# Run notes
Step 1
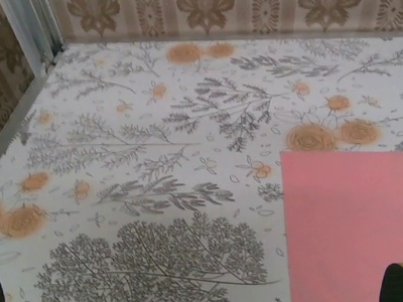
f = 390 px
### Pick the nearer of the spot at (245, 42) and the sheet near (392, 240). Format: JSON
{"answer": "sheet near (392, 240)"}

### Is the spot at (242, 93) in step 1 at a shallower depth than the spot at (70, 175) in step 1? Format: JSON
{"answer": false}

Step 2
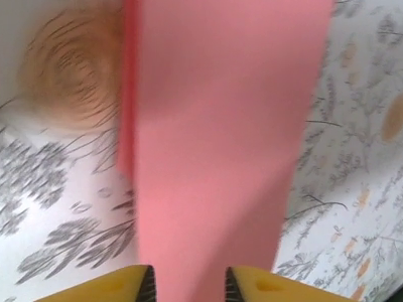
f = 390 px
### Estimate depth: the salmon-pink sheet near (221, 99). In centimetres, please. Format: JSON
{"answer_cm": 16.1}

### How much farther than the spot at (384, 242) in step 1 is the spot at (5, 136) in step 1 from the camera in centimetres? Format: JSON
{"answer_cm": 12.6}

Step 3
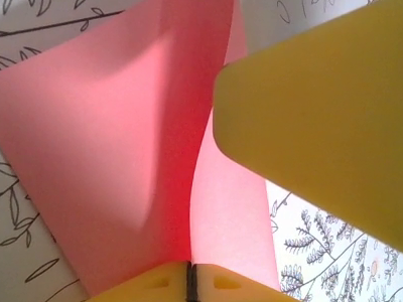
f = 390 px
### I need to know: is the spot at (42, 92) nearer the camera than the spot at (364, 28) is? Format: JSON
{"answer": false}

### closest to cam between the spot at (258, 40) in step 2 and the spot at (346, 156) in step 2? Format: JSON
{"answer": "spot at (258, 40) in step 2"}

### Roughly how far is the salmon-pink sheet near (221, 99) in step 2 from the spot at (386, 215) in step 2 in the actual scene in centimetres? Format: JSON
{"answer_cm": 28.4}

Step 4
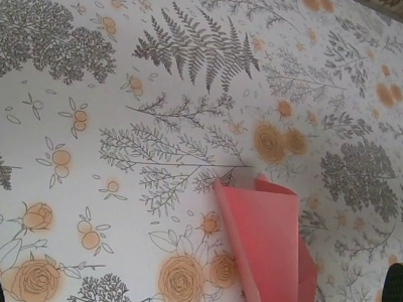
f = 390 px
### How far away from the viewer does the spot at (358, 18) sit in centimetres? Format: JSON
{"answer_cm": 62.6}

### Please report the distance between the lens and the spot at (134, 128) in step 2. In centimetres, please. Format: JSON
{"answer_cm": 14.0}

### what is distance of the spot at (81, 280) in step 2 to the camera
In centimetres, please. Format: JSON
{"answer_cm": 15.4}

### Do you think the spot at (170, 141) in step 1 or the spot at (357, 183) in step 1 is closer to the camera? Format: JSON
{"answer": "spot at (357, 183) in step 1"}

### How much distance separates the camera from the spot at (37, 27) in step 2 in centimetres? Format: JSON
{"answer_cm": 10.8}

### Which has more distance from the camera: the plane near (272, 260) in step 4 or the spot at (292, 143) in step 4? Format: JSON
{"answer": "spot at (292, 143) in step 4"}

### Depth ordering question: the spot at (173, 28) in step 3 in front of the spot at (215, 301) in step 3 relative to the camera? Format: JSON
{"answer": false}

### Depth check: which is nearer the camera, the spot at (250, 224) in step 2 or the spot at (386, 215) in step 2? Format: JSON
{"answer": "spot at (250, 224) in step 2"}

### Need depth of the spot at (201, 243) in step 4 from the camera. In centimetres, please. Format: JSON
{"answer_cm": 32.1}

